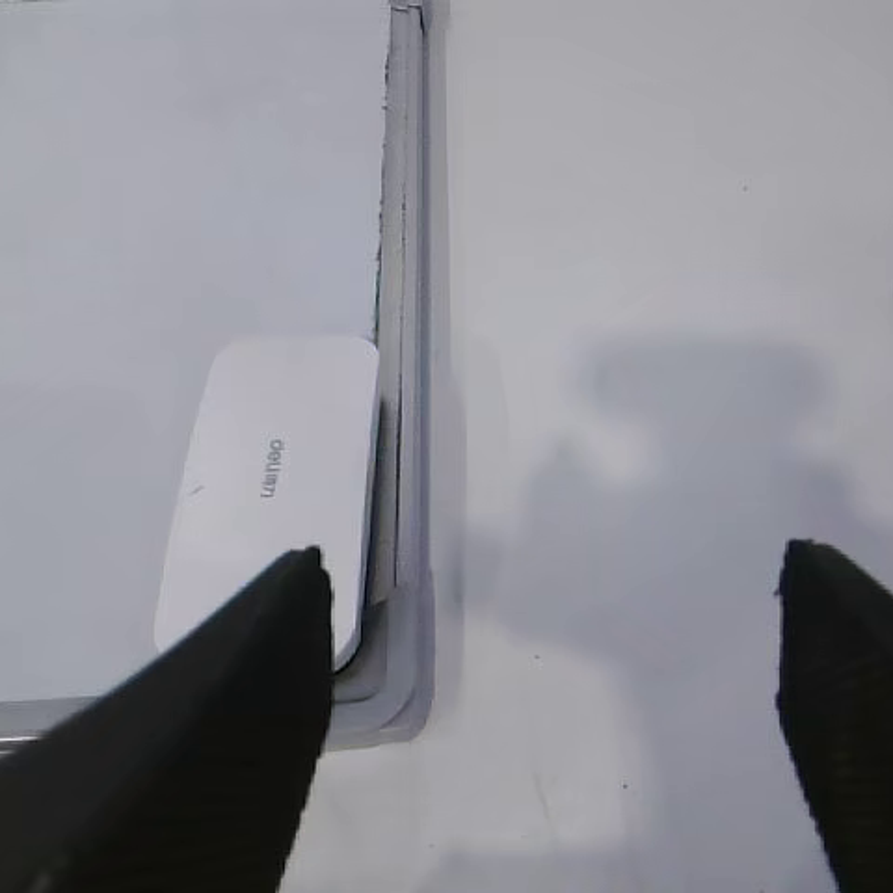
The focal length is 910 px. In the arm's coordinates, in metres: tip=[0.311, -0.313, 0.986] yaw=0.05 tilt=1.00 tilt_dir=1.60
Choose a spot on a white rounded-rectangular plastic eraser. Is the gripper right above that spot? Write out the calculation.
White rounded-rectangular plastic eraser: at (270, 492)
Spot straight below the gripper: (523, 829)
Error right in the image ≈ -0.081 m
Error up in the image ≈ 0.092 m
Image right, in the arm's axes = (cos(yaw), sin(yaw)) = (cos(0.05), sin(0.05)) = (0.999, 0.050)
Image up, in the arm's axes = (-sin(yaw), cos(yaw)) = (-0.050, 0.999)
Move = error right × image right + error up × image up = -0.081 × (0.999, 0.050) + 0.092 × (-0.050, 0.999) = (-0.086, 0.088) m
Target = tip + move = (0.311, -0.313) + (-0.086, 0.088) = (0.225, -0.225) m
Distance to move = √((-0.086)² + 0.088²) = 0.123 m
Lined up (within 0.02 m)? 0.123 ≥ 0.02, so no
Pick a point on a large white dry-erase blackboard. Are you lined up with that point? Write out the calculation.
Large white dry-erase blackboard: at (147, 226)
Spot straight below the gripper: (523, 829)
Error right in the image ≈ -0.172 m
Error up in the image ≈ 0.257 m
Image right, in the arm's axes = (cos(yaw), sin(yaw)) = (cos(0.05), sin(0.05)) = (0.999, 0.050)
Image up, in the arm's axes = (-sin(yaw), cos(yaw)) = (-0.050, 0.999)
Move = error right × image right + error up × image up = -0.172 × (0.999, 0.050) + 0.257 × (-0.050, 0.999) = (-0.185, 0.248) m
Target = tip + move = (0.311, -0.313) + (-0.185, 0.248) = (0.126, -0.065) m
Distance to move = √((-0.185)² + 0.248²) = 0.309 m
Lined up (within 0.02 m)? 0.309 ≥ 0.02, so no
